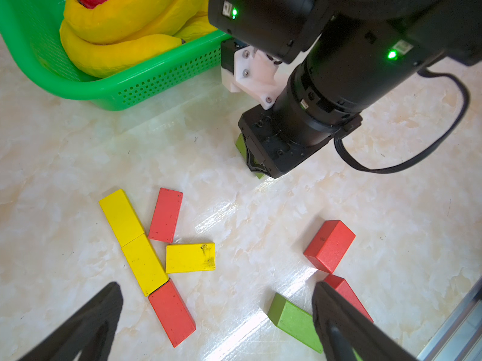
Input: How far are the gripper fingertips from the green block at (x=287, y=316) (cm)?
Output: 19.0 cm
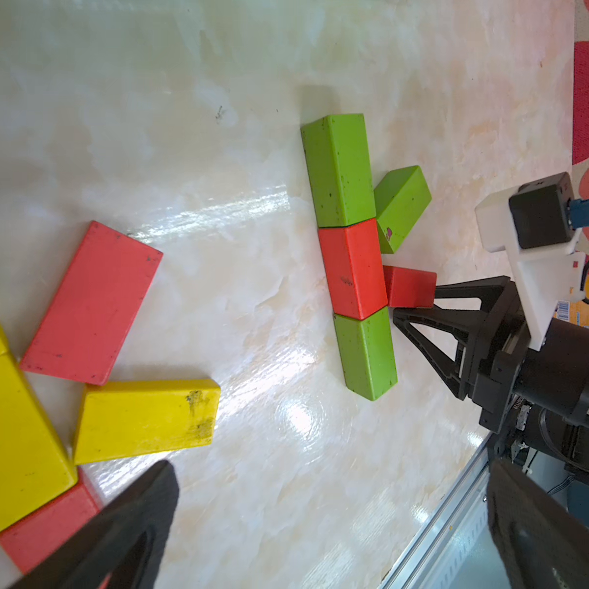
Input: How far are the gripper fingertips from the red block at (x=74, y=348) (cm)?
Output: 11.8 cm
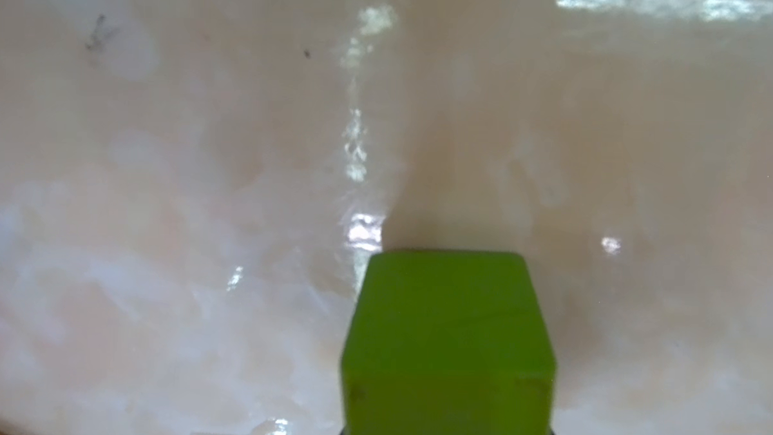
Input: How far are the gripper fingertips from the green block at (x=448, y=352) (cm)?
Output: 4.0 cm
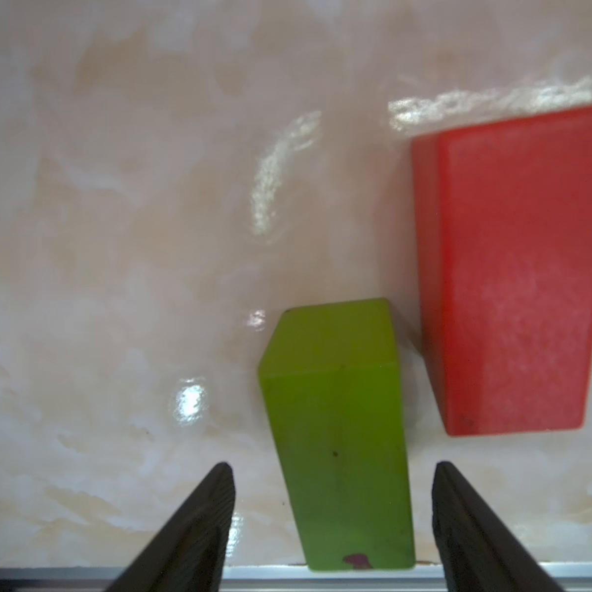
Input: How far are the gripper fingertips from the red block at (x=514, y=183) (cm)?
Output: 8.4 cm
